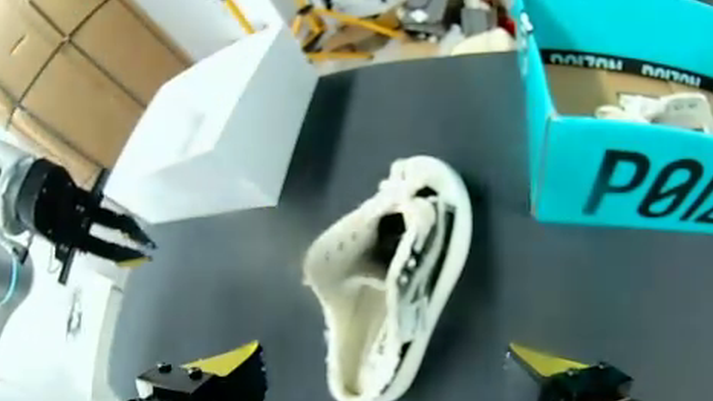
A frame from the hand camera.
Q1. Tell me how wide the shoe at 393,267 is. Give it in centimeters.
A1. Roughly 13.6 cm.

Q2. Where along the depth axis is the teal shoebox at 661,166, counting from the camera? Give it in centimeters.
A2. Roughly 18.3 cm.

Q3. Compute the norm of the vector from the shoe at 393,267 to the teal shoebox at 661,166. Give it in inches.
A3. Roughly 9.2 in.

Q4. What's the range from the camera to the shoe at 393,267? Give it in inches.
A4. Roughly 9.5 in.

